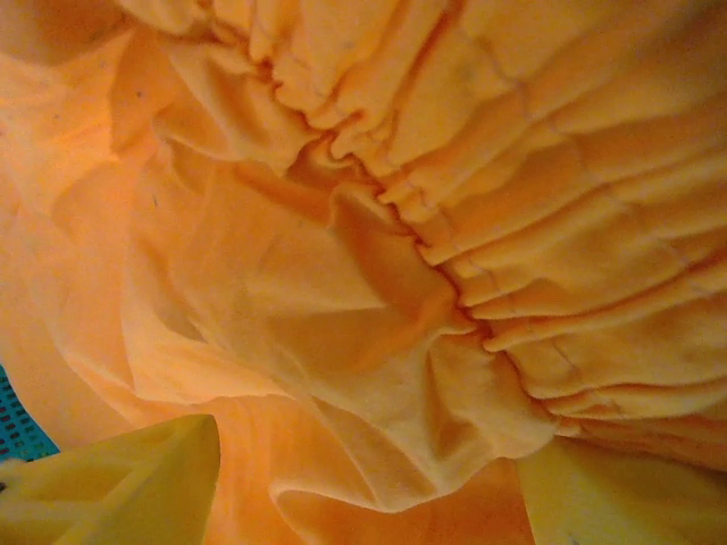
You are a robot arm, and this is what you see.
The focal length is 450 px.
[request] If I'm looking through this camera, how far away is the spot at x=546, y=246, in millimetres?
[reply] Estimated at 64 millimetres.
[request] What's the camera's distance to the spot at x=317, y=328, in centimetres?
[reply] Maybe 7.7 centimetres.
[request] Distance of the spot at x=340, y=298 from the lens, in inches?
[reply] Estimated at 2.9 inches.
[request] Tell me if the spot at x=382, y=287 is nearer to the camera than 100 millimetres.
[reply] Yes
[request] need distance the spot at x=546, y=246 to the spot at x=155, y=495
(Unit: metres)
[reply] About 0.070 metres apart.
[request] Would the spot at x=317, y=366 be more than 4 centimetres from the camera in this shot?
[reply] Yes
